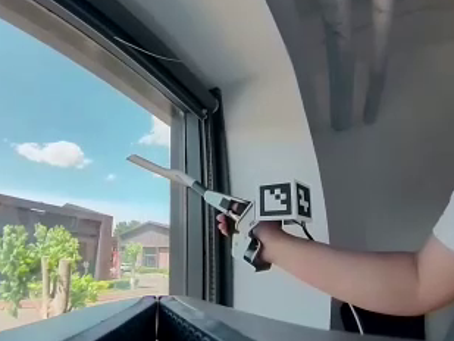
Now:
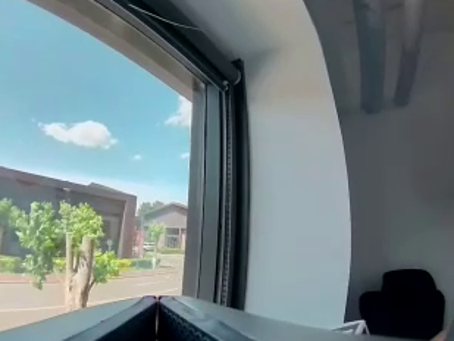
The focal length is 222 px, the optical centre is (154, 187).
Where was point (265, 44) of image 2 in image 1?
[241, 74]
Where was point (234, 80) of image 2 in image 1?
[212, 108]
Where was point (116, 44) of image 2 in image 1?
[98, 70]
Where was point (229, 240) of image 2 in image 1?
[212, 262]
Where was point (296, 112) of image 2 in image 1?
[271, 135]
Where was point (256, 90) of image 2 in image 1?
[233, 117]
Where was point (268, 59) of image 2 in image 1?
[244, 87]
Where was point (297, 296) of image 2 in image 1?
[281, 312]
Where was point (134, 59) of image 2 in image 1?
[115, 85]
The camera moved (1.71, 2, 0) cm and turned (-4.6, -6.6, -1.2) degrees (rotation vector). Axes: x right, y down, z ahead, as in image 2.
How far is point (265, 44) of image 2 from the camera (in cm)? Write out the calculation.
Match in image 1: (241, 74)
Lens distortion: too large to triangulate
Estimated depth: about 59.9 cm
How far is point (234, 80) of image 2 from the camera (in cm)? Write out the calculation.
Match in image 1: (212, 108)
Lens distortion: too large to triangulate
Estimated depth: about 64.7 cm
